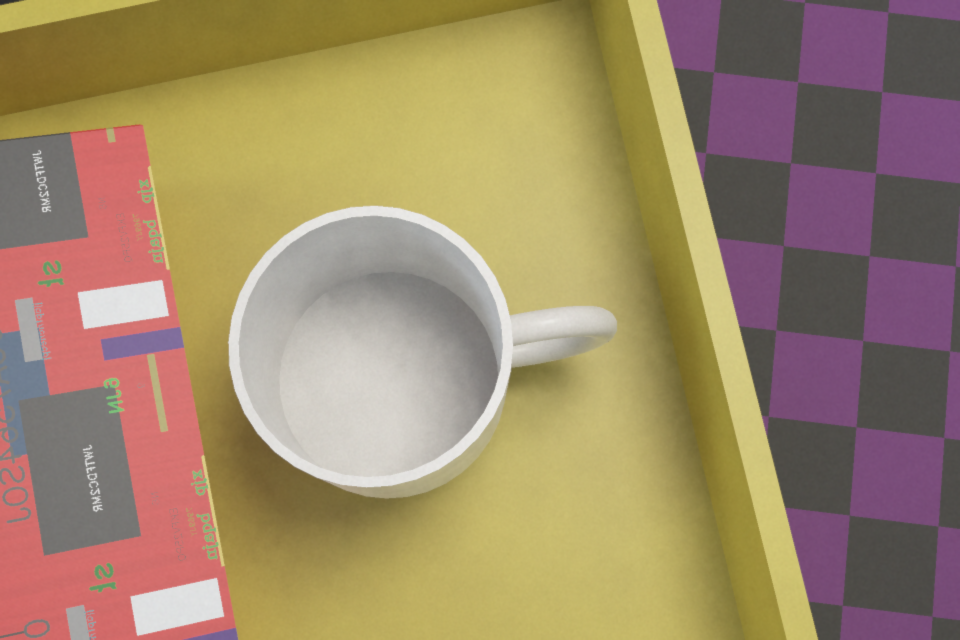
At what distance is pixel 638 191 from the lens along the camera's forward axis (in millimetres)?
512

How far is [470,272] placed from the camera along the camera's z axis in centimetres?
44.0

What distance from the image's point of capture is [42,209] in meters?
0.438

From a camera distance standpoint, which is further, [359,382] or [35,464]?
[359,382]

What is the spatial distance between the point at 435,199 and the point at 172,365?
0.420ft

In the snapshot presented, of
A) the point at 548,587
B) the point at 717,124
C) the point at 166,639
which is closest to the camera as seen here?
the point at 166,639

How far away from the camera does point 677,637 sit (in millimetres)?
491

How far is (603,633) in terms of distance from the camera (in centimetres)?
49.1

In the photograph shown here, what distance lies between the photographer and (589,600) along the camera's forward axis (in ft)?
1.618

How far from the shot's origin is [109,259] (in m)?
0.440

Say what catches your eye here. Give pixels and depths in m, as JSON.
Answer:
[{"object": "mug", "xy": [386, 349], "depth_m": 0.504}]

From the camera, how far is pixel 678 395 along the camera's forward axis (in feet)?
1.658

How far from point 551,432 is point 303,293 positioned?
0.103 meters

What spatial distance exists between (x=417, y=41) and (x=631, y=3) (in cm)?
10.4

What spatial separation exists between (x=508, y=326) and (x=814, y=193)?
16.5 cm

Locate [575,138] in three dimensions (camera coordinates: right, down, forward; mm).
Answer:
(36, -69, 521)

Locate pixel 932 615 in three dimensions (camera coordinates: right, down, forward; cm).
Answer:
(16.3, 10.6, 49.5)

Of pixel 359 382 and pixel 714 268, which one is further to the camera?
pixel 359 382
